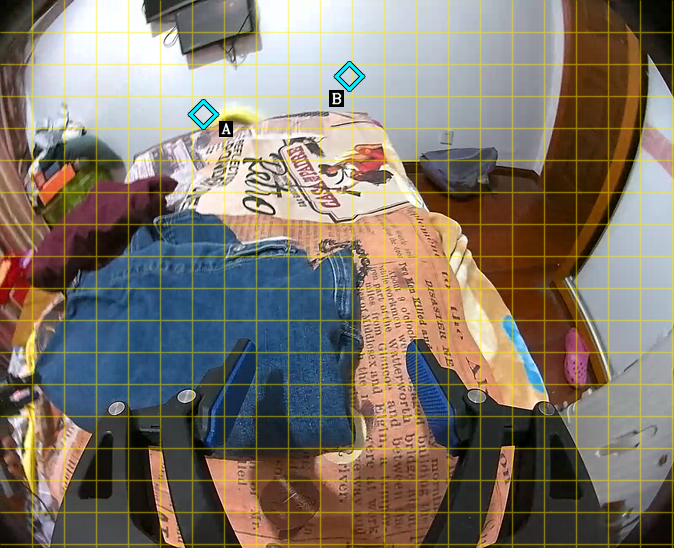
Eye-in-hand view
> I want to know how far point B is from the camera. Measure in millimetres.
1031 millimetres, roughly.
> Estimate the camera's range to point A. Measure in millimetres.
1099 millimetres.
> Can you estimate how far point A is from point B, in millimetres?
Around 813 millimetres, point to point.
